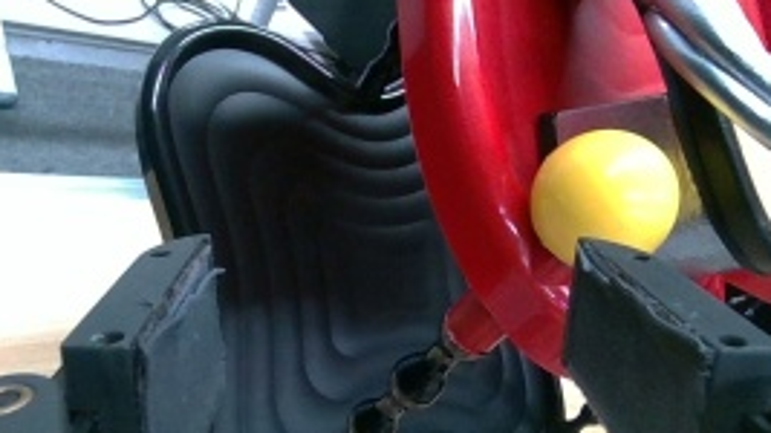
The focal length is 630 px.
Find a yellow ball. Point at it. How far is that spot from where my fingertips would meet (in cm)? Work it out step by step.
Where the fingertips would meet: at (382, 264), depth ≈ 10.8 cm
Yellow ball: at (604, 197), depth ≈ 13.2 cm
Ahead = object depth - fingertip depth = 13.2 - 10.8 = 2.4 cm
Right of the fingertips ≈ 4.8 cm
Down from the fingertips ≈ -1.5 cm
Total distance = sqrt(ahead^2 + right^2 + down^2) = sqrt(2.4^2 + 4.8^2 + (-1.5)^2) = 5.6 cm
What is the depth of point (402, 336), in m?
0.395
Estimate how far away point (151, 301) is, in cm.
8.1
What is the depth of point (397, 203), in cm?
40.6
